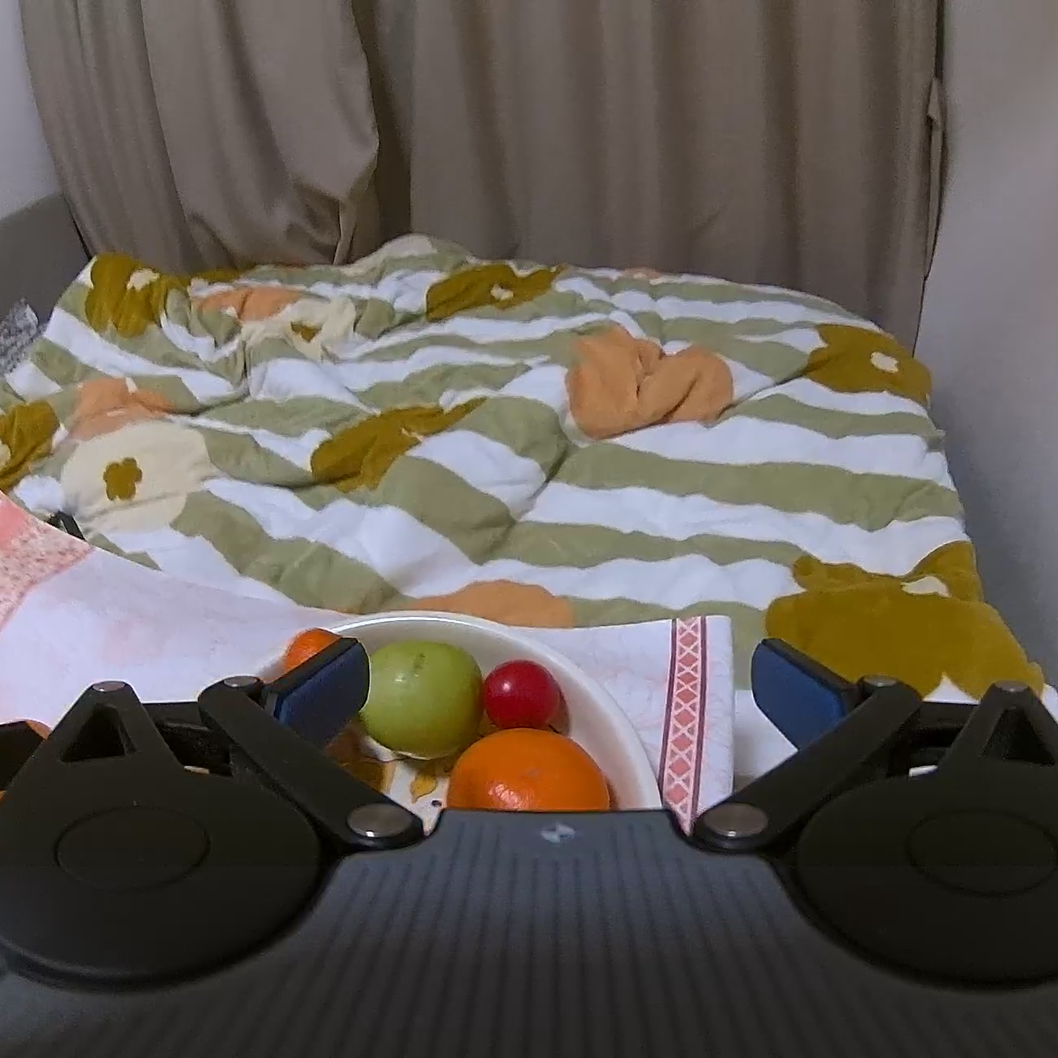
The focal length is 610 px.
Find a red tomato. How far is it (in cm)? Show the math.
Location: (522, 696)
Edges: (482, 694), (560, 693)
Size in pixels = √((560 - 482)² + (694 - 693)²) = 78 px
True size ≈ 3.1 cm
Depth = focal length · true size / size in pixels = 610 · 3.1 / 78 = 24.2 cm
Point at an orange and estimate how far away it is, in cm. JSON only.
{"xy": [517, 769], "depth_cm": 19.8}
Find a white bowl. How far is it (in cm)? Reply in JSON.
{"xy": [598, 725], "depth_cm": 23.0}
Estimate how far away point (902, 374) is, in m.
0.80
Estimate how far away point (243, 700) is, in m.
0.08
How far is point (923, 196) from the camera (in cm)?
87.1
